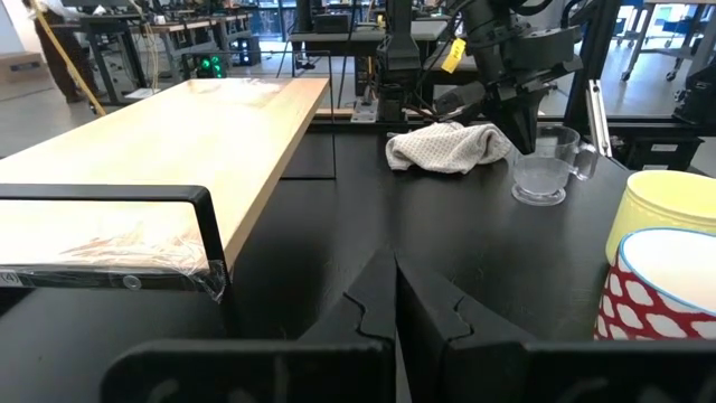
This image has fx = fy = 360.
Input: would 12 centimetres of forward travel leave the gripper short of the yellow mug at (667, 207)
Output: Yep
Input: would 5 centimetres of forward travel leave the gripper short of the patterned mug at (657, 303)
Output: Yep
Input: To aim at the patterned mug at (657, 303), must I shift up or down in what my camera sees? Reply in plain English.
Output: Pointing the TCP at the patterned mug at (657, 303) means moving it in the image down.
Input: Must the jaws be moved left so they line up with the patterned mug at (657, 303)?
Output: Nope
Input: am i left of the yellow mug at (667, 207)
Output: Yep
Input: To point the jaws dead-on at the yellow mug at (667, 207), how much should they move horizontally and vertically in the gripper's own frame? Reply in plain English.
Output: In the gripper frame, pointing the fingers straight at the yellow mug at (667, 207) calls for a shift of 23.5 centimetres to the right and 4.5 centimetres down.
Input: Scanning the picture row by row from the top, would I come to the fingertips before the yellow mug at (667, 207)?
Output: Nope.
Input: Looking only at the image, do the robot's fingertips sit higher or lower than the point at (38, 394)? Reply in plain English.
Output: In the image, the robot's fingertips appear higher than the point at (38, 394).
